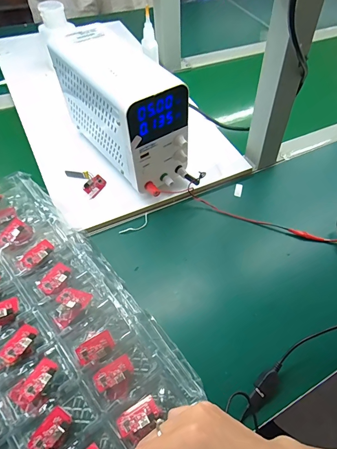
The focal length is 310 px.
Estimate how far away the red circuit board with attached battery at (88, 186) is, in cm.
46.8
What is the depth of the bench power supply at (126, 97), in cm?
44.2
